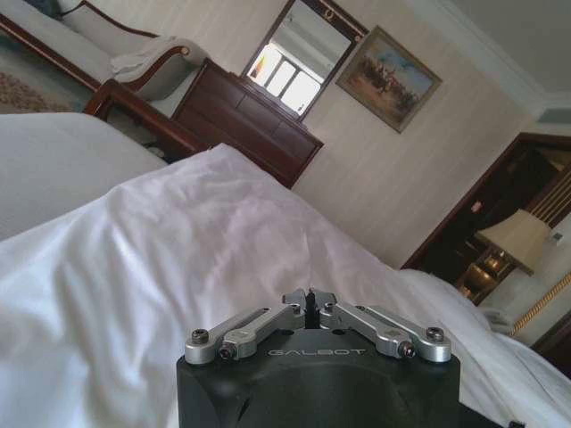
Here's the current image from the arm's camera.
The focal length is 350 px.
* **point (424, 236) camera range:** 3.7 m.
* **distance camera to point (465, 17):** 3.1 m.
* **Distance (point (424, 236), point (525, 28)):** 2.0 m.
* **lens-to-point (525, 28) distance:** 2.7 m.
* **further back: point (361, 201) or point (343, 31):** Point (361, 201).
